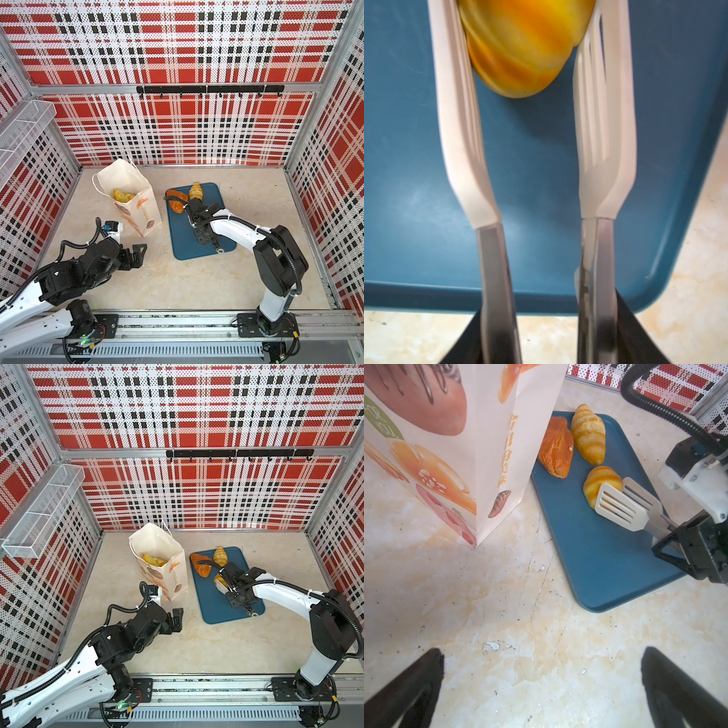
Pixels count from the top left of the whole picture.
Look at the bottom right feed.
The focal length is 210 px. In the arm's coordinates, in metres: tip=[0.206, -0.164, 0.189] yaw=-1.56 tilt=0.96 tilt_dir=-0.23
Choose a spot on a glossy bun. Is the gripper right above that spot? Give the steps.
Glossy bun: at (598, 482)
Where the gripper would land: (494, 655)
Offset right in the picture ≈ 0.141 m
Offset up in the picture ≈ 0.236 m
Picture right, in the arm's axes = (cos(yaw), sin(yaw)) = (cos(-1.56), sin(-1.56)) = (0.011, -1.000)
Picture up, in the arm's axes = (-sin(yaw), cos(yaw)) = (1.000, 0.011)
Move = offset right × picture right + offset up × picture up = 0.141 × (0.011, -1.000) + 0.236 × (1.000, 0.011) = (0.238, -0.138) m
New position = tip + move = (0.206, -0.164) + (0.238, -0.138) = (0.444, -0.302) m
Distance to move = √(0.238² + (-0.138)²) = 0.275 m
Lined up (within 0.02 m)? 0.275 ≥ 0.02, so no
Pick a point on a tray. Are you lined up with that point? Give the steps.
Tray: at (593, 569)
Where the gripper would land: (494, 655)
Offset right in the picture ≈ 0.147 m
Offset up in the picture ≈ 0.114 m
Picture right, in the arm's axes = (cos(yaw), sin(yaw)) = (cos(-1.56), sin(-1.56)) = (0.011, -1.000)
Picture up, in the arm's axes = (-sin(yaw), cos(yaw)) = (1.000, 0.011)
Move = offset right × picture right + offset up × picture up = 0.147 × (0.011, -1.000) + 0.114 × (1.000, 0.011) = (0.116, -0.146) m
New position = tip + move = (0.206, -0.164) + (0.116, -0.146) = (0.322, -0.310) m
Distance to move = √(0.116² + (-0.146)²) = 0.186 m
Lined up (within 0.02 m)? 0.186 ≥ 0.02, so no
